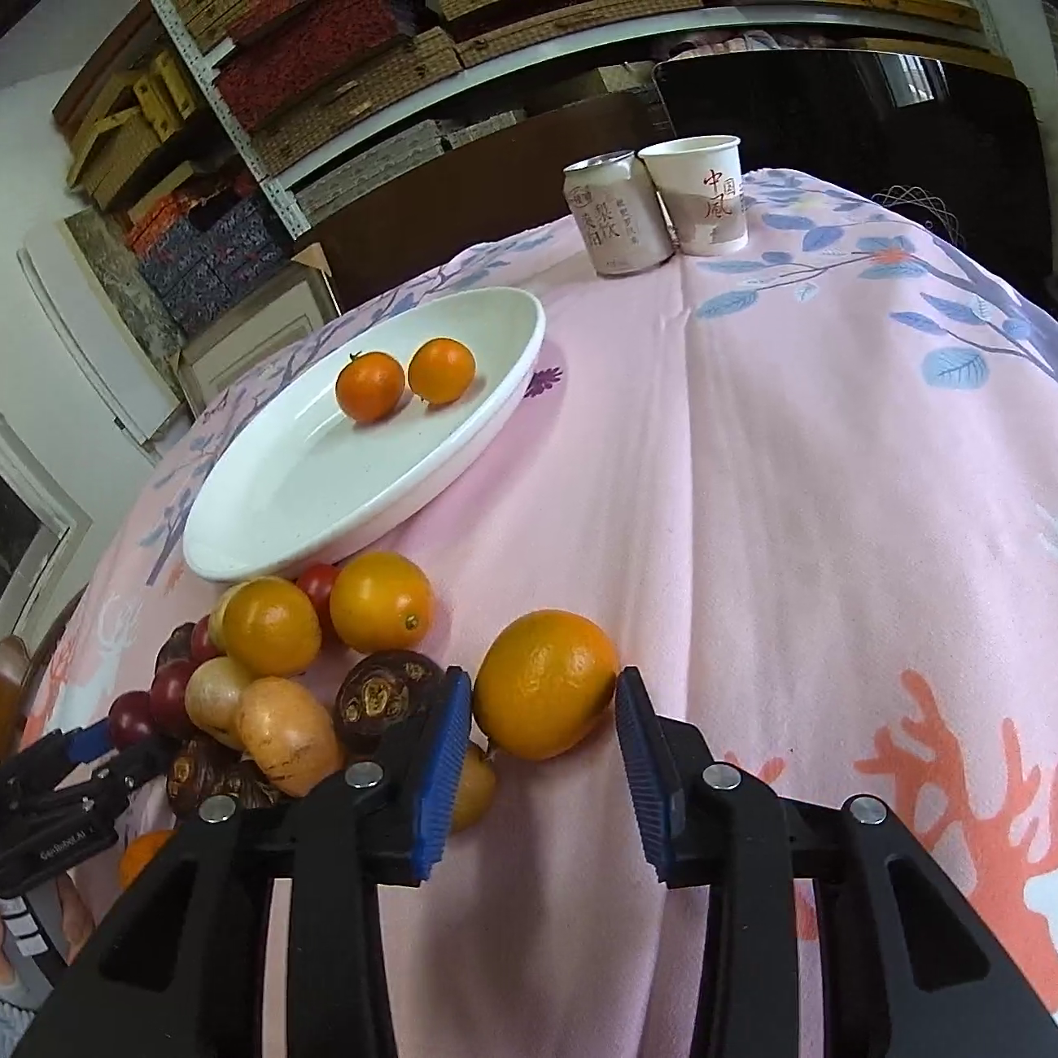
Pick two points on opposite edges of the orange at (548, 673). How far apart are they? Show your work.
True size ≈ 3.9 cm
Endpoints: (520, 759), (569, 612)
Size in pixels = sqrt((569 - 520)^2 + (759 - 612)^2) = 155 px
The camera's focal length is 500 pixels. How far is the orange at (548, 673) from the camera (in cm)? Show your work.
Depth = focal length * true size / size in pixels = 500 * 3.9 / 155 = 12.6 cm
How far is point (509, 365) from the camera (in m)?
0.258
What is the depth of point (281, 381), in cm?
48.5
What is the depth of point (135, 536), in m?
0.409
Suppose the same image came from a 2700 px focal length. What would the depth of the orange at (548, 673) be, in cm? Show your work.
Depth = focal length * true size / size in pixels = 2700 * 3.9 / 155 = 67.9 cm
